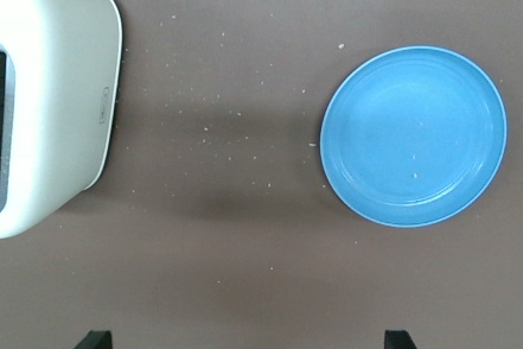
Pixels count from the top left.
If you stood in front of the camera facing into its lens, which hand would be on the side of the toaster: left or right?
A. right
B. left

A

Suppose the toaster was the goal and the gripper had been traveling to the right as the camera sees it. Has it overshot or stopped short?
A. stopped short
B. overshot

B

